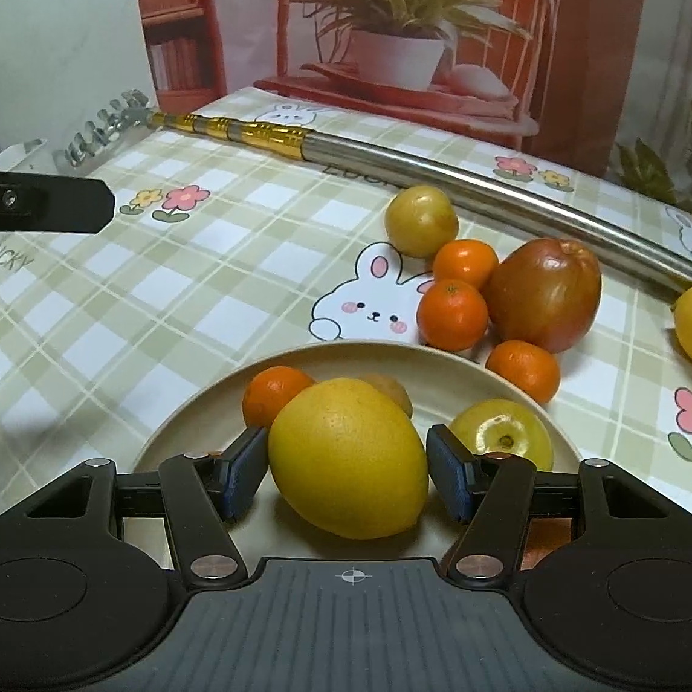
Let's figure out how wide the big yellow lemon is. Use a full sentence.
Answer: Measured across, the big yellow lemon comes to 2 inches.
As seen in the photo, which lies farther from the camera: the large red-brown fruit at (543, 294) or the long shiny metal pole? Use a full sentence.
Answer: Depth comparison of the large red-brown fruit at (543, 294) and the long shiny metal pole: the farther is the long shiny metal pole.
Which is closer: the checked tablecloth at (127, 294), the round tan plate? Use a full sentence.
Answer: Comparing the checked tablecloth with the round tan plate, the nearer to the camera is the round tan plate.
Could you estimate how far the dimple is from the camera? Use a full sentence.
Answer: The depth of the dimple is 6 inches.
